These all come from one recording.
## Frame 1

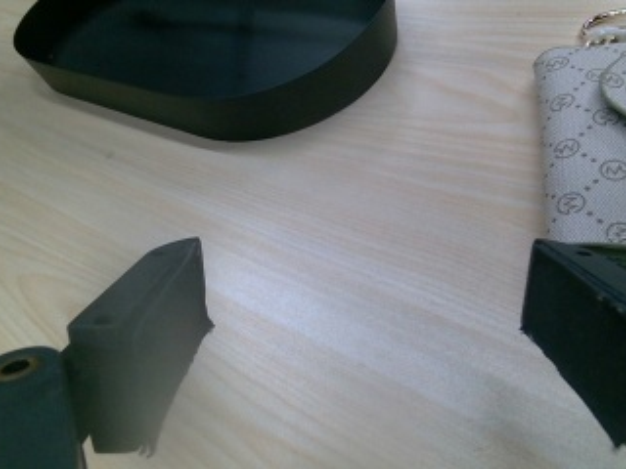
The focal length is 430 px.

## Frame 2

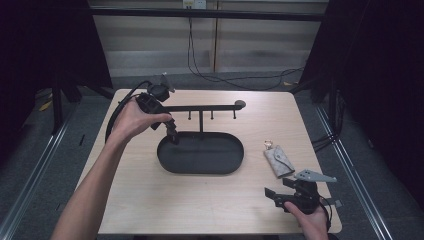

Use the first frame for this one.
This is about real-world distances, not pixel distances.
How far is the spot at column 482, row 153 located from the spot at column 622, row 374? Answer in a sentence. distance from the spot at column 482, row 153 to the spot at column 622, row 374 is roughly 5.2 inches
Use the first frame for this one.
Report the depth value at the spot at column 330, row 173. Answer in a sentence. From the look of it, the spot at column 330, row 173 is 7.9 inches from the camera.
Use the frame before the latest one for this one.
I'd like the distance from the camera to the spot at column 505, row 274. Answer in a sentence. The camera depth at the spot at column 505, row 274 is 6.0 inches.
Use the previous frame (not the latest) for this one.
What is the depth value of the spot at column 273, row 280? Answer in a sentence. The range from the camera to the spot at column 273, row 280 is 6.9 inches.
